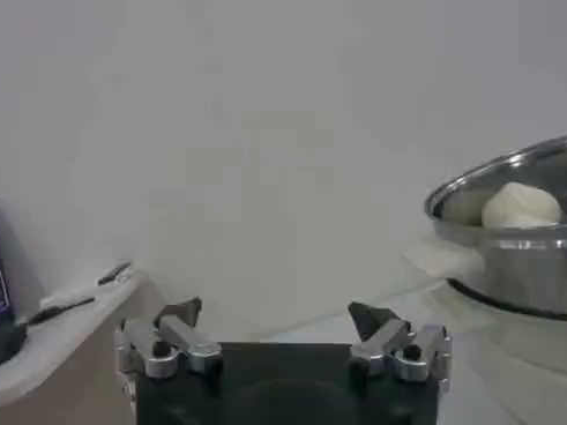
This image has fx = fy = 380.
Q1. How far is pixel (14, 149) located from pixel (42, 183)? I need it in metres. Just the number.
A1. 0.084

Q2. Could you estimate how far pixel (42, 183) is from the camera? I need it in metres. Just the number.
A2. 0.722

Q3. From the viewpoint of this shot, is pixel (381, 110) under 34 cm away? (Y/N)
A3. N

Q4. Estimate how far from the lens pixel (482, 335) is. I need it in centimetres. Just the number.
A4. 38.3

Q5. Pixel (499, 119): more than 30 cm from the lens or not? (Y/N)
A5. Y

